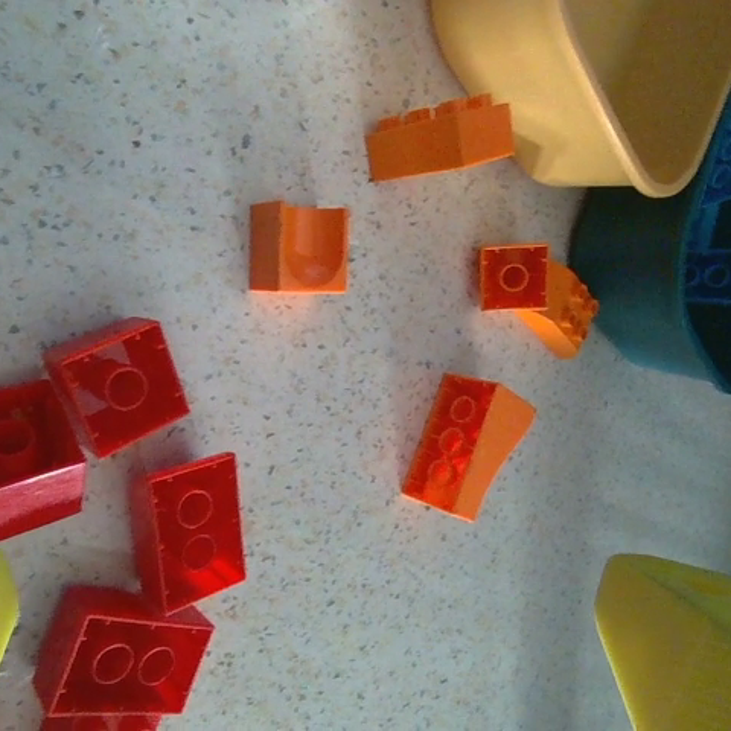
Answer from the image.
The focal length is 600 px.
Query: Starting at the tall orange wedge-shaped plastic brick near (480, 419) and applying the offset to the red lego near (114, 373) twice, on which side of the red lego near (114, 373) do you land, left or right? Return JSON.
Result: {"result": "left"}
Query: If every pixel's y is replaced by the image height minus y, which side of the red lego near (114, 373) does the tall orange wedge-shaped plastic brick near (480, 419) land on, right or left? Return JSON.
Result: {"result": "right"}
